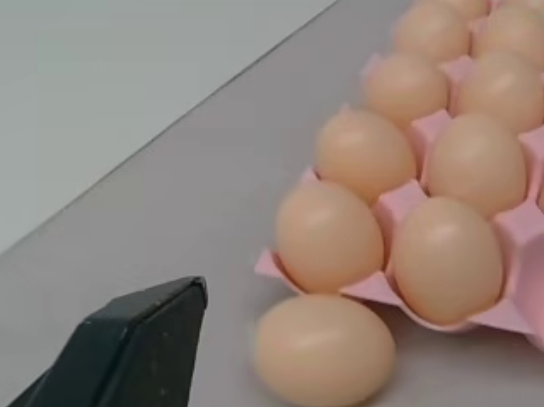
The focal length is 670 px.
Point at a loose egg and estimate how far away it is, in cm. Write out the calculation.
Location: (321, 351)
Edges: (254, 352), (394, 352)
Size in pixels = 394 - 254 = 140 px
True size ≈ 4.6 cm
Distance = focal length * true size / size in pixels = 670 * 4.6 / 140 = 22.0 cm
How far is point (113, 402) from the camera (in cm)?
6.8
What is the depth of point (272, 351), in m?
0.214
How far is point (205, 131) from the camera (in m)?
0.346
